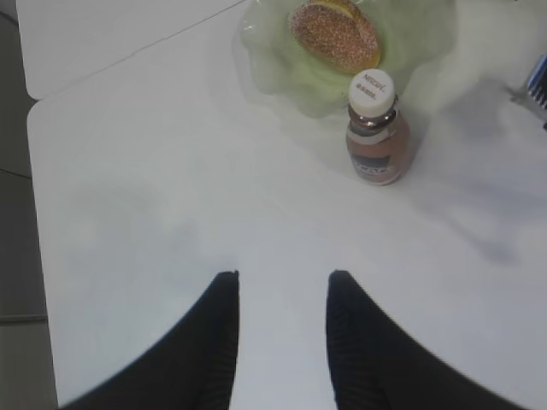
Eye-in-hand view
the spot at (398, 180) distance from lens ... 43.6 cm.
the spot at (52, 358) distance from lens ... 51.8 cm.
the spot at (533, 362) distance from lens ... 36.3 cm.
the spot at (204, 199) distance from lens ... 49.8 cm.
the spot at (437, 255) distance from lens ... 40.7 cm.
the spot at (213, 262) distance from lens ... 47.5 cm.
